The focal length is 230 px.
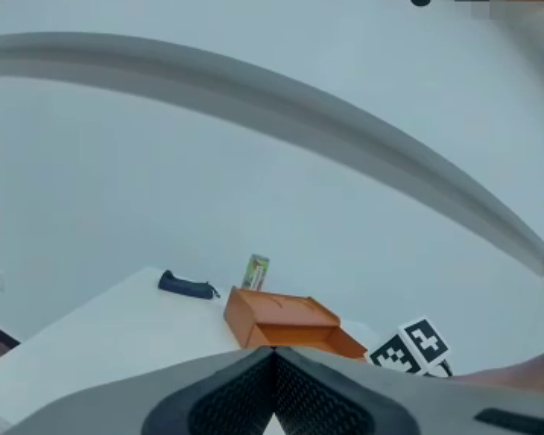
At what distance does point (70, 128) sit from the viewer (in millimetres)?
746

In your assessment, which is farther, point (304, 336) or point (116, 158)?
point (116, 158)

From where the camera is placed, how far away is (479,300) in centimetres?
105.7

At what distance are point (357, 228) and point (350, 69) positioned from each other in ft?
2.02

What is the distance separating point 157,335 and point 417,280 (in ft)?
3.62

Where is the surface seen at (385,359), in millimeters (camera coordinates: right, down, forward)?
(143, 177, 240)

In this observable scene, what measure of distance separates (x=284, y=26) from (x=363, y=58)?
30.7 centimetres

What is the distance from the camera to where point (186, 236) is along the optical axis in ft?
2.72

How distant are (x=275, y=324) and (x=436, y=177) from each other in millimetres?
1038

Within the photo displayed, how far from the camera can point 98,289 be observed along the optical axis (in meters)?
0.79

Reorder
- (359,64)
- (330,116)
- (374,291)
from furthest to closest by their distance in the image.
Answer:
(374,291)
(330,116)
(359,64)

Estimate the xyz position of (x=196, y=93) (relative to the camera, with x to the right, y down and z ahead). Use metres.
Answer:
(-0.290, -0.485, 0.819)

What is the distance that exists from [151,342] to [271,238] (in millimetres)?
591

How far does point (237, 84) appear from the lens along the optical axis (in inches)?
32.67

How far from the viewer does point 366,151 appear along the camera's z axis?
0.92 m

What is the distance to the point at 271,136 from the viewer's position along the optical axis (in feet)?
2.83

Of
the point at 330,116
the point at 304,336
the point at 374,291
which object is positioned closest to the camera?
the point at 304,336

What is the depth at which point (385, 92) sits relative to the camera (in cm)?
74.7

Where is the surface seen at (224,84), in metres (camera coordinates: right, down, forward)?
(-0.185, -0.522, 0.827)

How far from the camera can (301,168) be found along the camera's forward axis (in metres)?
0.88

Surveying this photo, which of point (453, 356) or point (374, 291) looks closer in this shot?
point (374, 291)

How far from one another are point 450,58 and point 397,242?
3.000 feet

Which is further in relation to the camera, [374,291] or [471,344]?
[471,344]
